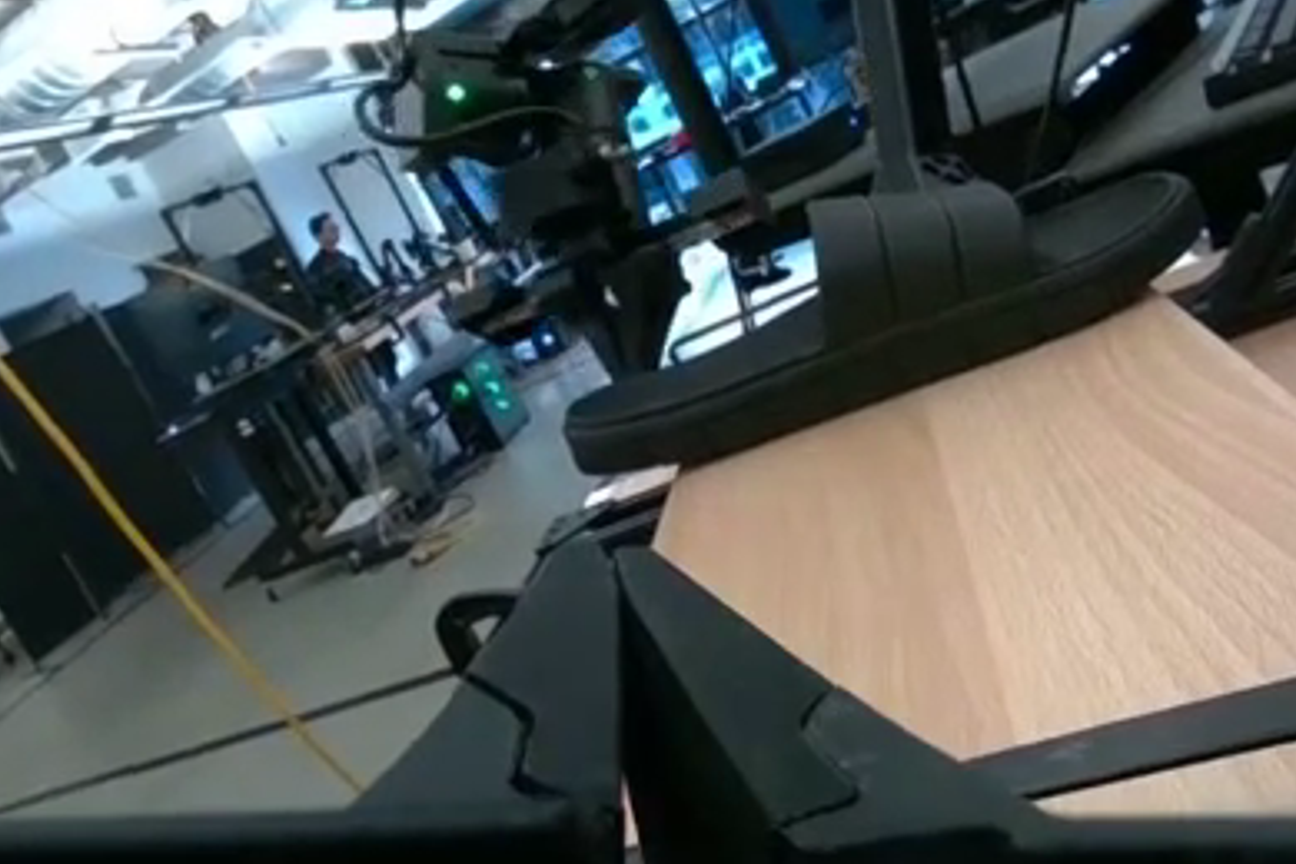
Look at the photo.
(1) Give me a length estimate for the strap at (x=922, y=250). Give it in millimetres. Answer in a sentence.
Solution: My estimate is 83 mm.
